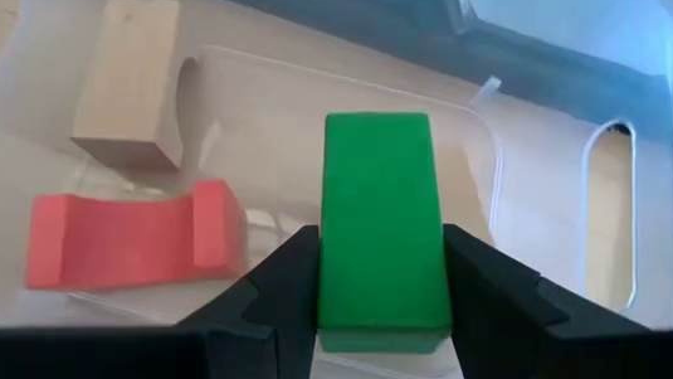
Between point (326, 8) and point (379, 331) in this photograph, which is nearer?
point (379, 331)

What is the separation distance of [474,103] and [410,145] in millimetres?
91

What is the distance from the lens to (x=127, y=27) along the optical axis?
6.04 inches

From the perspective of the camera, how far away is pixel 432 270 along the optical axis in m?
0.09

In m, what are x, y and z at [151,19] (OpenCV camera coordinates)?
(-0.071, -0.065, 0.155)

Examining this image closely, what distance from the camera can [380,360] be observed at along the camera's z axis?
15.5 cm

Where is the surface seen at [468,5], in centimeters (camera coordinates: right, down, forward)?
(5.8, -8.1, 17.6)

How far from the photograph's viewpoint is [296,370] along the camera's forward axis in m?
0.08

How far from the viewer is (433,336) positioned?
89 mm

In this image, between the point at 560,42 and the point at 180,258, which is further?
the point at 560,42

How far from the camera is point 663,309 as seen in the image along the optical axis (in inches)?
6.63

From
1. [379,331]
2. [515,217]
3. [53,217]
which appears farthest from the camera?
[515,217]

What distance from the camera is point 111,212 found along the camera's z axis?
14.2 cm

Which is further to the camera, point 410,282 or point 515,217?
point 515,217

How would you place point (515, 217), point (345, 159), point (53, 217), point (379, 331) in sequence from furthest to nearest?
point (515, 217) > point (53, 217) > point (345, 159) > point (379, 331)

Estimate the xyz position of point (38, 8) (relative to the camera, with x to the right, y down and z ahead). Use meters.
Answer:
(-0.139, -0.085, 0.187)

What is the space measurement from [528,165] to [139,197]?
6.57 inches

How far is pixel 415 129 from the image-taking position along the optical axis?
11.5 centimetres

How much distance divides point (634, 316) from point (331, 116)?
0.15 metres

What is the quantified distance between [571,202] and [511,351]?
0.434 ft

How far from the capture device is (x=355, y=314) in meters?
0.09

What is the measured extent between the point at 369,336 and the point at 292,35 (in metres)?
0.15

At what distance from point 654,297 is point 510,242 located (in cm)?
6.5
